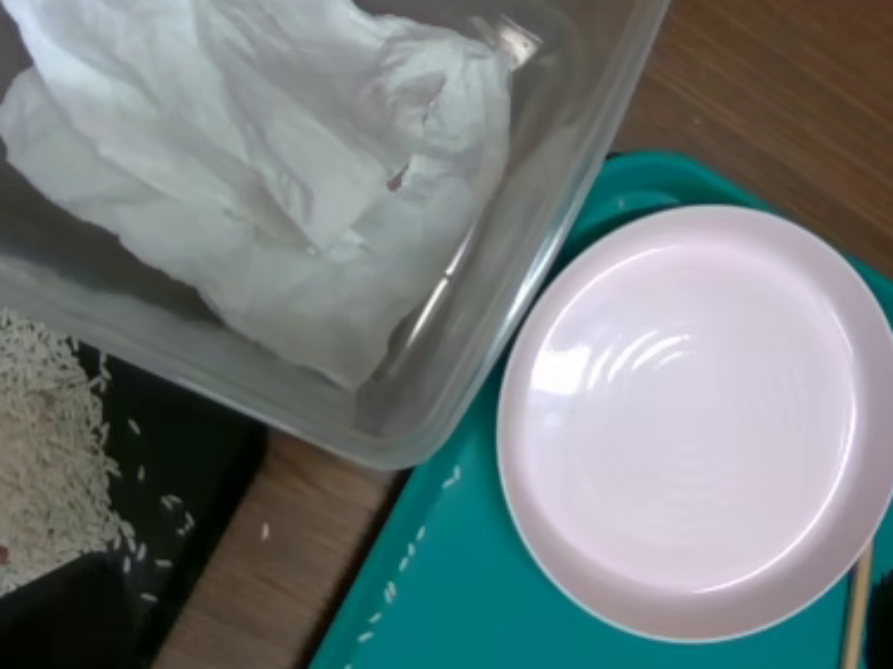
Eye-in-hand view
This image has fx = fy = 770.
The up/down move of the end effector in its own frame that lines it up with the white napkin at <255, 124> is 0.8 inches up.
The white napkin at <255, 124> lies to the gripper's left.
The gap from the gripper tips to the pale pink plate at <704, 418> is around 10.5 inches.
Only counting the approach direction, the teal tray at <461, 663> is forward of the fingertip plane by 6.5 inches.
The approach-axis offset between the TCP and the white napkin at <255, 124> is 7.2 inches.
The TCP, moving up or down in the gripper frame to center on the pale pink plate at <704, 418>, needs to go 4.6 inches down.
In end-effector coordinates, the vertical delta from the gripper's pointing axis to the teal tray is 8.1 inches down.
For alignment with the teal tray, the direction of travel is left.
